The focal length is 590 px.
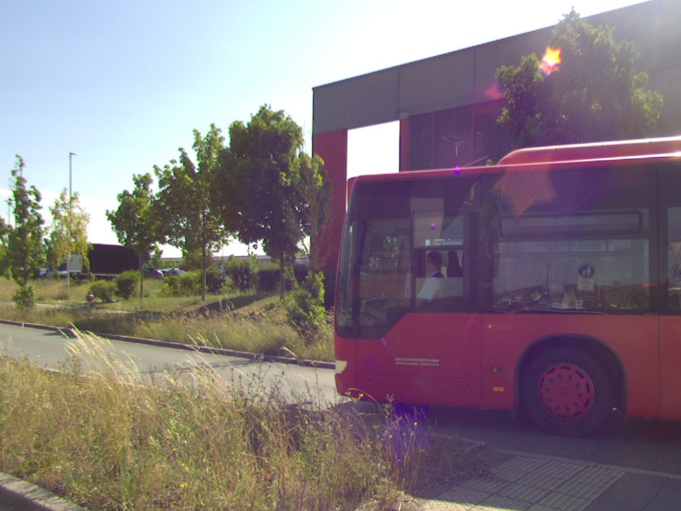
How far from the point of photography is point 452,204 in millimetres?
6168

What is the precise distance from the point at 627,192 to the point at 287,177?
60.5 feet

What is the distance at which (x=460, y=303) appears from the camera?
616 centimetres

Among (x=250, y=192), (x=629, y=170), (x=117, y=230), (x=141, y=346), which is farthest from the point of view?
(x=117, y=230)

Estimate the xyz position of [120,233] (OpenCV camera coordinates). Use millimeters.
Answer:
(-11147, -1046, 31550)

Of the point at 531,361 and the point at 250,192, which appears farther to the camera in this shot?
the point at 250,192

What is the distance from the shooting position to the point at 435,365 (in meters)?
6.19

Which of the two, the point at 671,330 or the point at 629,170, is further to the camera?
the point at 629,170

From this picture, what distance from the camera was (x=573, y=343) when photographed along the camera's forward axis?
5.66 m

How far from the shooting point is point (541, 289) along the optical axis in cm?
572

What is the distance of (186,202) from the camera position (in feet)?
90.0

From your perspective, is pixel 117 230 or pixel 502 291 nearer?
pixel 502 291

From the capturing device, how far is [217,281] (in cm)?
3360

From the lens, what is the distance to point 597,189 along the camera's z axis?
5.66m

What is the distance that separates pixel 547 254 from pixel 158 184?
2477 cm

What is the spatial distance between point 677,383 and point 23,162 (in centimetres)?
2513

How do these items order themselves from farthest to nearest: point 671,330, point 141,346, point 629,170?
point 141,346 → point 629,170 → point 671,330

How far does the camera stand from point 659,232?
766cm

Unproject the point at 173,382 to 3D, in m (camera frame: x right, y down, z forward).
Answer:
(-2.65, 1.98, 9.73)

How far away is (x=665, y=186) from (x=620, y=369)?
1.81m

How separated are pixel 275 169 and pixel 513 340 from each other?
1784 centimetres

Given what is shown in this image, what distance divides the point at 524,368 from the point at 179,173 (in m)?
23.4

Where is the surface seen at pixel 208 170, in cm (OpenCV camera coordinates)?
(-615, -387, 2877)
